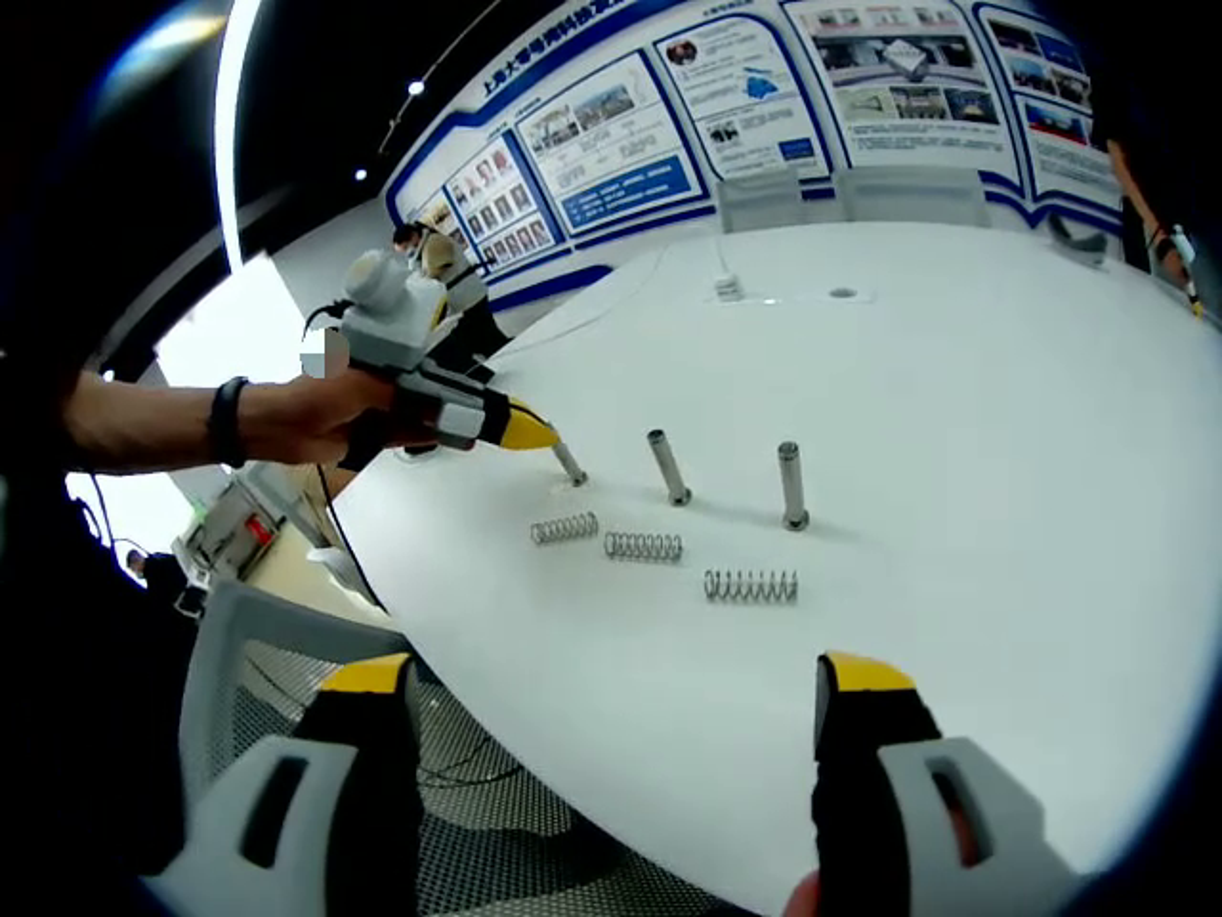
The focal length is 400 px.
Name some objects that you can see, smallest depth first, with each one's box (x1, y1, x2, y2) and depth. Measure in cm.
metal spring: [705, 569, 798, 602]; 21.6 cm
metal bolt: [777, 441, 810, 531]; 22.1 cm
metal spring: [603, 531, 682, 562]; 26.6 cm
metal bolt: [647, 430, 691, 506]; 27.6 cm
metal spring: [529, 512, 600, 544]; 29.8 cm
gray mesh chair: [716, 168, 806, 233]; 154.4 cm

